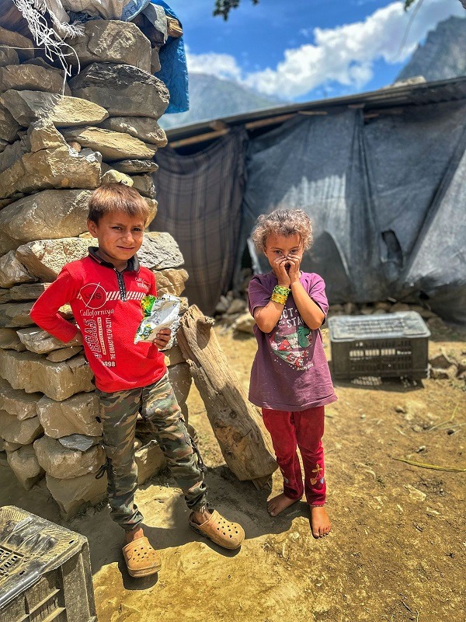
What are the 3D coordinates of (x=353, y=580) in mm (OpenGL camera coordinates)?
(581, -1294, -2018)

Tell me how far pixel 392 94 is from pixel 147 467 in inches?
240

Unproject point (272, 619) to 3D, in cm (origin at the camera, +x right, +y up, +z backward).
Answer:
(18, -135, -184)

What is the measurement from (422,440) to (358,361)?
1.25 meters

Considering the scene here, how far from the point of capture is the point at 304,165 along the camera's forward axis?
6.55 m

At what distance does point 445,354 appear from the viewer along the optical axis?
450cm

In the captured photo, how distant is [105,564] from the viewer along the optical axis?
215 centimetres

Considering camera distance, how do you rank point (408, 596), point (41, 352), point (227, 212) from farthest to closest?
point (227, 212)
point (41, 352)
point (408, 596)

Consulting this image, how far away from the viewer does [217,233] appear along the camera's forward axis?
686 cm

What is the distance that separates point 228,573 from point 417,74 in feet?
116

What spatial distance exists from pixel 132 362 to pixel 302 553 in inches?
52.1

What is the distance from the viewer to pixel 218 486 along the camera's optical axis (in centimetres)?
271

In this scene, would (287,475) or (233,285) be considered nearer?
(287,475)

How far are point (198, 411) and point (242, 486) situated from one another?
118 cm

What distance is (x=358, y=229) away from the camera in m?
6.14

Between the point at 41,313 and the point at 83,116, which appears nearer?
the point at 41,313

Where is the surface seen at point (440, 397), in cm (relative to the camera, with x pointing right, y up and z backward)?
(197, -82, -397)

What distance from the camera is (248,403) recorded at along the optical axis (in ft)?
8.86

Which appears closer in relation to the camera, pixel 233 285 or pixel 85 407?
pixel 85 407

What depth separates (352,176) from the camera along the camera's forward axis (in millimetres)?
6266

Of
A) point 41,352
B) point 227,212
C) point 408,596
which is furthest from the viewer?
point 227,212

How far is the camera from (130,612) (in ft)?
6.19

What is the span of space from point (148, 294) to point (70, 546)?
1.15 metres
